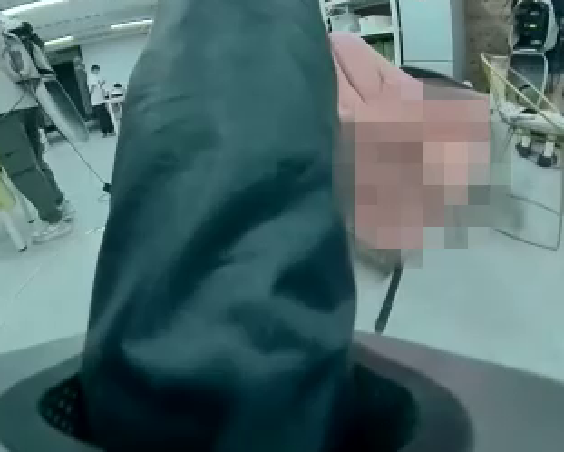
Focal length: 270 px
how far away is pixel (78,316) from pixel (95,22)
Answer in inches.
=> 225.7 inches
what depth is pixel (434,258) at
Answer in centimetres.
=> 102.4 centimetres
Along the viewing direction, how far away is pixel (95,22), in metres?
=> 3.576 metres
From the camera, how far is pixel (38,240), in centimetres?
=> 124.7 centimetres
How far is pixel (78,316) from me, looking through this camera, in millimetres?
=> 819 millimetres
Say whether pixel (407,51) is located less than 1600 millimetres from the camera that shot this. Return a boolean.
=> False
